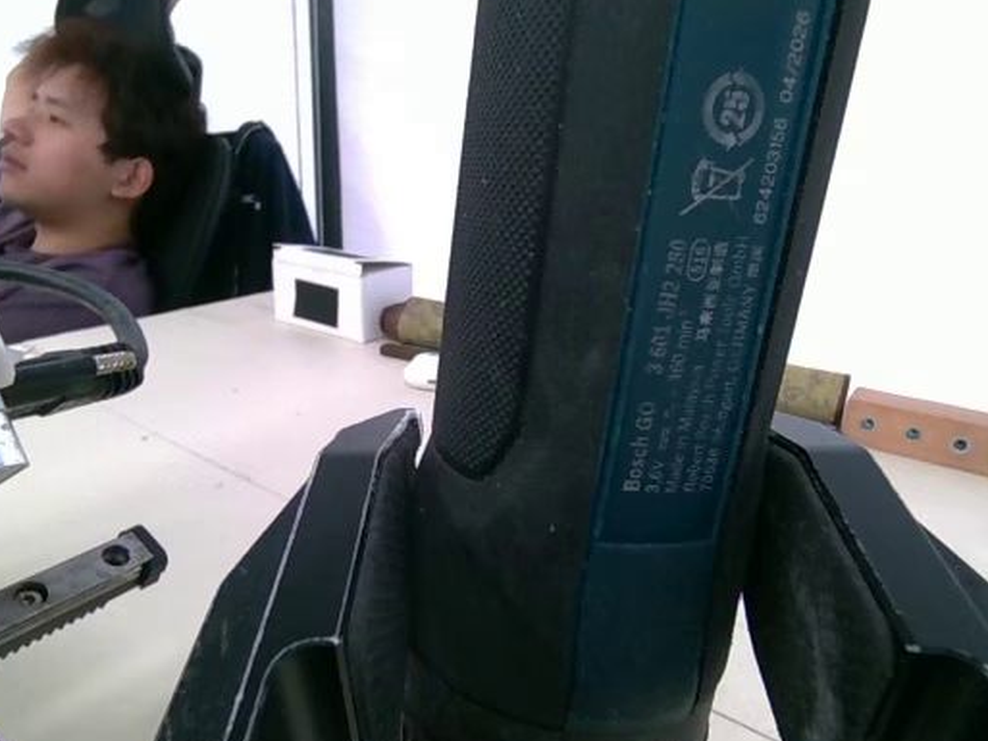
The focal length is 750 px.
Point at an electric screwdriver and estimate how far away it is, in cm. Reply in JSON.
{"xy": [661, 81], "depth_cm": 6.1}
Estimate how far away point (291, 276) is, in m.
0.77
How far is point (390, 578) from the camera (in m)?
0.07
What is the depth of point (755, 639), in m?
0.08
